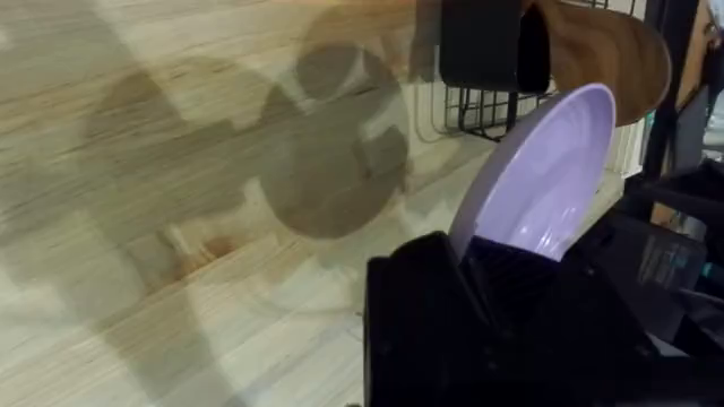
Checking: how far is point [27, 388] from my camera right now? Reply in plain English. Close to 11.2 inches.
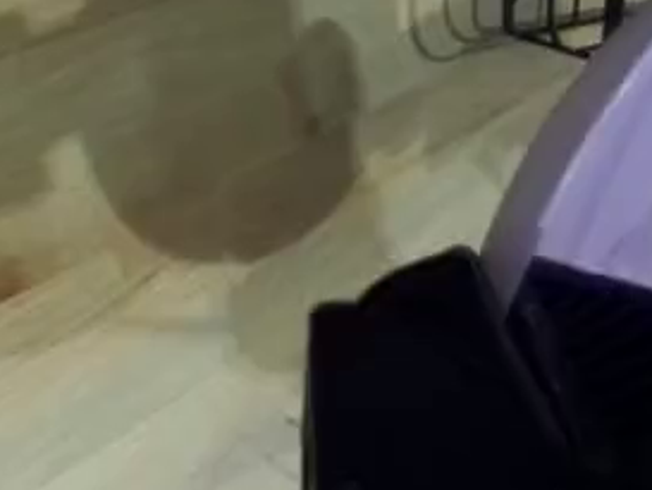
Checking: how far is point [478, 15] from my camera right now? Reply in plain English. Close to 19.8 inches.
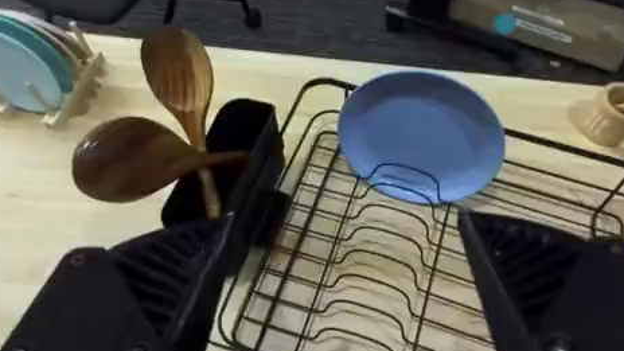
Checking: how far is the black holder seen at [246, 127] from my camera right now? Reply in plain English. Close to 20.6 inches.
